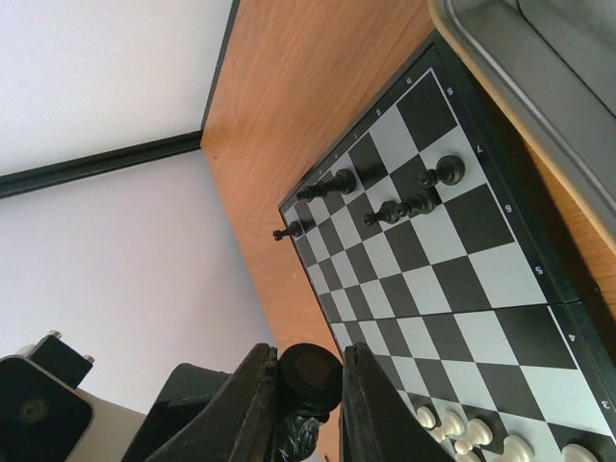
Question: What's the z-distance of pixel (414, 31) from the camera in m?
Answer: about 0.209 metres

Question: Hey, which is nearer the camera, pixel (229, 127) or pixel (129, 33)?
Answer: pixel (129, 33)

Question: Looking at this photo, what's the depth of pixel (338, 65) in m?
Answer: about 0.278 metres

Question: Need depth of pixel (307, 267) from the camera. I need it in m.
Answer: about 0.409 metres

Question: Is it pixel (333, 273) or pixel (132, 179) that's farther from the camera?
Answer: pixel (132, 179)

